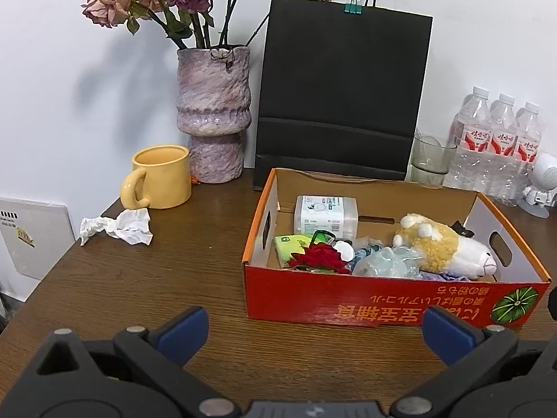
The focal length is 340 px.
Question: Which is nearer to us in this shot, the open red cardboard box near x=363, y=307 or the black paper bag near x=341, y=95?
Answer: The open red cardboard box

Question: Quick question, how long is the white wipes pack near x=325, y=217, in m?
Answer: Approx. 0.083 m

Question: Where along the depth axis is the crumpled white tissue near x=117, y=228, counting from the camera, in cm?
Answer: Approx. 41.2 cm

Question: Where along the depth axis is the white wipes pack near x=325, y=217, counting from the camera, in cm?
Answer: Approx. 43.5 cm

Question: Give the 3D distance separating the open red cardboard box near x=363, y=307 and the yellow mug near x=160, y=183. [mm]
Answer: Approx. 350 mm

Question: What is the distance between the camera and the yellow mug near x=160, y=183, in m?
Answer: Approx. 0.469 m

